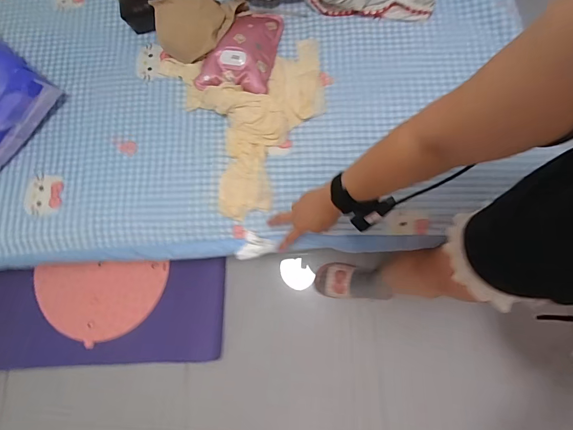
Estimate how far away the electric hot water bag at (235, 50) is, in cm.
85.2
